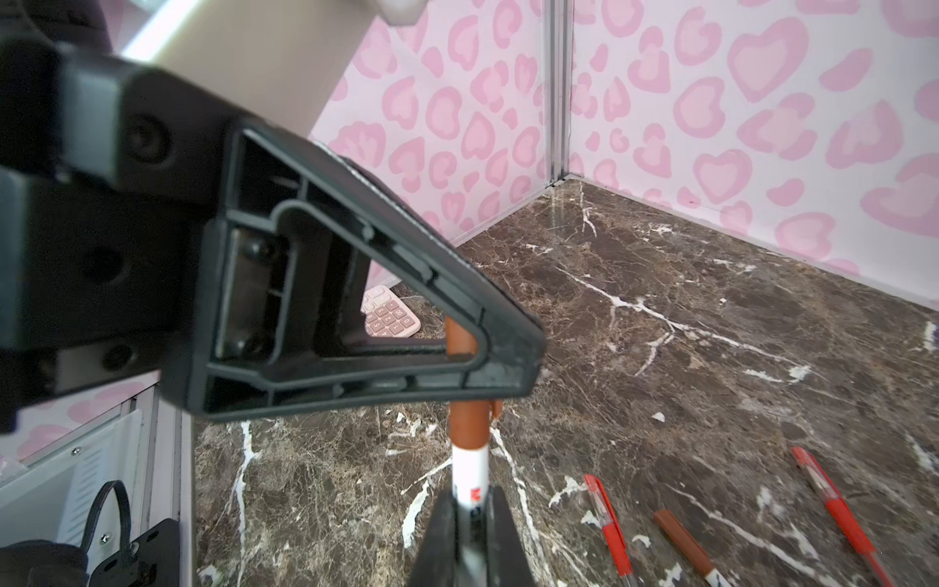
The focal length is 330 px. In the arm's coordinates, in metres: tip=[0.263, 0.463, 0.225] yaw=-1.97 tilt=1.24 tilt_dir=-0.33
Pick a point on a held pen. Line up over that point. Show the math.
Held pen: pixel (470, 470)
Spot straight below the gripper: (462, 482)
Error right in the image: about 0.004 m
Error up in the image: about 0.000 m
Image right, in the arm's axes = (cos(yaw), sin(yaw)) = (cos(-1.97), sin(-1.97)) = (-0.389, -0.921)
Image up, in the arm's axes = (-sin(yaw), cos(yaw)) = (0.921, -0.389)
Move = error right * image right + error up * image up = 0.004 * (-0.389, -0.921) + 0.000 * (0.921, -0.389) = (-0.002, -0.004) m
Target = tip + move = (0.263, 0.463) + (-0.002, -0.004) = (0.261, 0.459) m
Distance to move = sqrt((-0.002)^2 + (-0.004)^2) = 0.004 m
Already lined up (within 0.02 m)? 0.004 < 0.02, so yes
